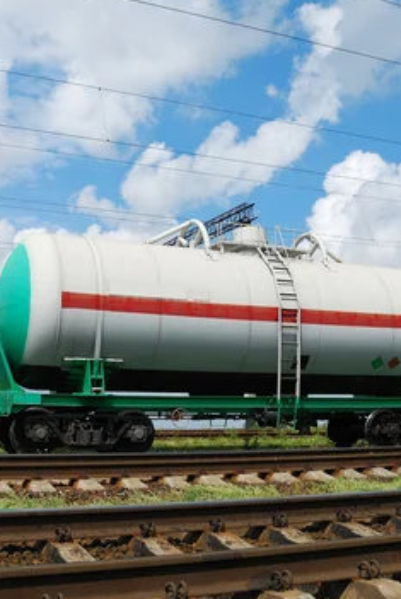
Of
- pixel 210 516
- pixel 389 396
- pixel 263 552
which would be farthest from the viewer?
pixel 389 396

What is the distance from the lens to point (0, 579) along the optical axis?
16.6 ft

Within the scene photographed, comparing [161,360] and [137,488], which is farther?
[161,360]

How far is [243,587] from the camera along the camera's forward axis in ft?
18.7

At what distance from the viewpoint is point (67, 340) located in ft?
45.6

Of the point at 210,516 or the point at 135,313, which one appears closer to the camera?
the point at 210,516

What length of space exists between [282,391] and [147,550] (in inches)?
390

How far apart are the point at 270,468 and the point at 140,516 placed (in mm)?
5375

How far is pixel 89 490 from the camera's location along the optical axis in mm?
9970

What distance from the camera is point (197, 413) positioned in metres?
15.1

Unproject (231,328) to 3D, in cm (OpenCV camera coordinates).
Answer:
(58, 54, 1500)

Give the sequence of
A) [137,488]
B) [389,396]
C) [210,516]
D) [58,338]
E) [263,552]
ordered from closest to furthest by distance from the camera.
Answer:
[263,552] < [210,516] < [137,488] < [58,338] < [389,396]

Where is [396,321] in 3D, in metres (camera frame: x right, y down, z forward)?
(4.17, 0.47, 16.89)

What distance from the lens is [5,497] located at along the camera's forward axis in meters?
9.60

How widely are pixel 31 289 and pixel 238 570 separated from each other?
8.98m

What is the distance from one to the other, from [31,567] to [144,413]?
9.30 m

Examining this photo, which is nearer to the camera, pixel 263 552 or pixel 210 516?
pixel 263 552

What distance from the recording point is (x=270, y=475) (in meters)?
11.7

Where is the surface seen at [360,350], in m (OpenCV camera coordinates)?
(3.32, 1.06, 16.50)

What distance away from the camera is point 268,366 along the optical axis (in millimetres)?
15596

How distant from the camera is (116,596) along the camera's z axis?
17.5 ft

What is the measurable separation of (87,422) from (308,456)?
12.6ft

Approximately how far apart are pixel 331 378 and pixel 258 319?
2.64 m
